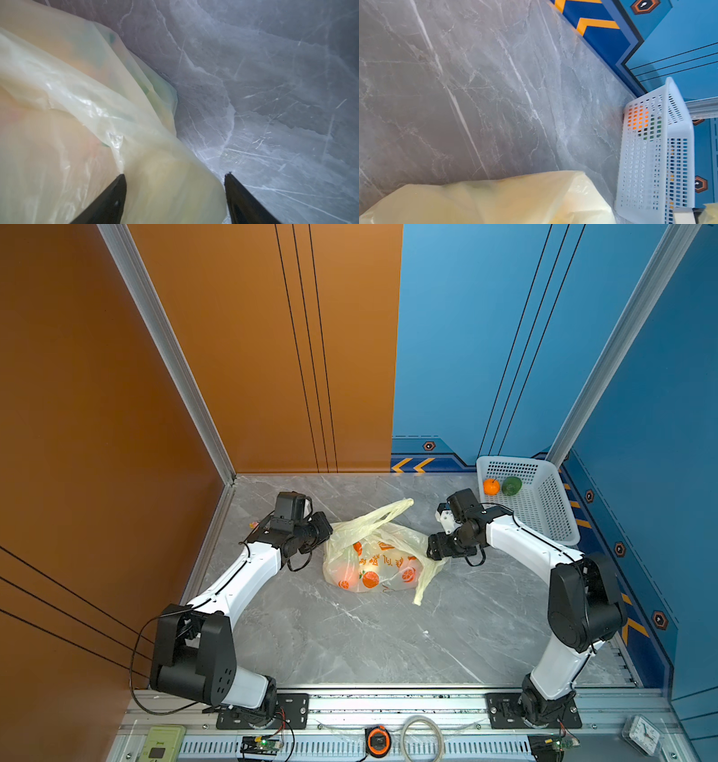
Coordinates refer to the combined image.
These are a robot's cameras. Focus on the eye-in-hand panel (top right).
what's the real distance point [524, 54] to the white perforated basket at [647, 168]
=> 0.359 m.
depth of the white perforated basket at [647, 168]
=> 0.511 m.
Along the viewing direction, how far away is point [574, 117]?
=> 0.453 m.
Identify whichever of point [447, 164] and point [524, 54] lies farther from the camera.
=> Point [524, 54].
